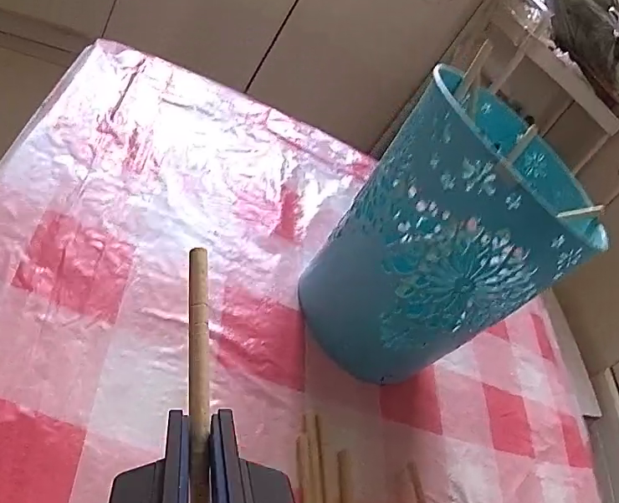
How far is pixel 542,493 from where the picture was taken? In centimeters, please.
33.7cm
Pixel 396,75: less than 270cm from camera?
yes
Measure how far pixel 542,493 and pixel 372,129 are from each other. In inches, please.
43.5in
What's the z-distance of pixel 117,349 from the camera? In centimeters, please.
22.5cm
